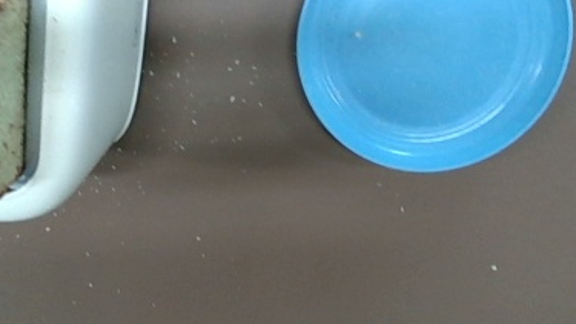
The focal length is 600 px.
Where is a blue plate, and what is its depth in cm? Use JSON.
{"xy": [435, 33], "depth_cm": 44.9}
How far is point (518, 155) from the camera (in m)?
0.482
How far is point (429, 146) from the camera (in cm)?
46.5
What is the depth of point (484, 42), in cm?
44.8
